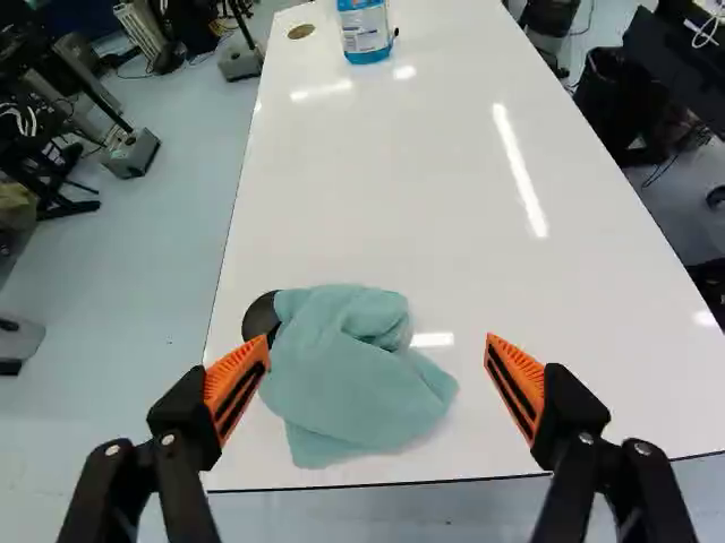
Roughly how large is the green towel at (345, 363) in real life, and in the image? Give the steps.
True span ≈ 18.6 cm
Edge pixels: (307, 288), (390, 451)
Apparent span = √((390 - 307)² + (451 - 288)²) = 183 px
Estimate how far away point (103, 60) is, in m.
2.97
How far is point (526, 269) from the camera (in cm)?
33.1
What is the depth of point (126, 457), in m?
0.10
